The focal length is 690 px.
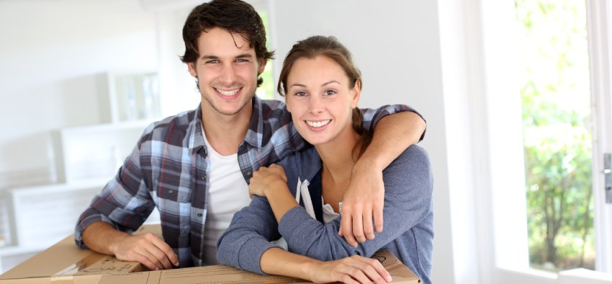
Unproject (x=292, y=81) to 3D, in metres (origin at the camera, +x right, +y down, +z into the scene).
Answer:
(-0.03, -0.14, 1.58)

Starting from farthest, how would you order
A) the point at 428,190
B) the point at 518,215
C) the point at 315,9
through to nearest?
the point at 315,9
the point at 518,215
the point at 428,190

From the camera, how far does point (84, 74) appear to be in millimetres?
4562

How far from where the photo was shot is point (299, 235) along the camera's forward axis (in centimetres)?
140

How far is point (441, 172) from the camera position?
2545 millimetres

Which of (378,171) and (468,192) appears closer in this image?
(378,171)

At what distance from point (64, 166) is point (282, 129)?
2928 millimetres

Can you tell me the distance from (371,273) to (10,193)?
3.59 m

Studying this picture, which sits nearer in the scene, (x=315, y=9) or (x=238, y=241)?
(x=238, y=241)

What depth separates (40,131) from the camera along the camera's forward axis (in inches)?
177

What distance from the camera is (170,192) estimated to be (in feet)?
6.20

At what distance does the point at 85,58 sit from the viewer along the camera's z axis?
15.0ft

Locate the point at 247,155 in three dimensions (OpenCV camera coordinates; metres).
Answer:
(-0.16, 0.04, 1.87)

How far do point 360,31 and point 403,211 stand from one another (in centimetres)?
162

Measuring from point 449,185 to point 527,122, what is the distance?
1908mm

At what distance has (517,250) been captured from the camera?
2576 mm

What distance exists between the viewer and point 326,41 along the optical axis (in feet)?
5.20

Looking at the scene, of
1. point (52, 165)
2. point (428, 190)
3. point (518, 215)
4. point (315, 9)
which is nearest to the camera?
point (428, 190)

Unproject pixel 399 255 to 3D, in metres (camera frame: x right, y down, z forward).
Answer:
(0.20, 0.24, 1.44)

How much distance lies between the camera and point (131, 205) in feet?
6.42

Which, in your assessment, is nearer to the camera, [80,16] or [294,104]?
[294,104]

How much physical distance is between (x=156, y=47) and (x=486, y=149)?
2.71 metres

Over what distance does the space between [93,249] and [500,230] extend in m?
1.47
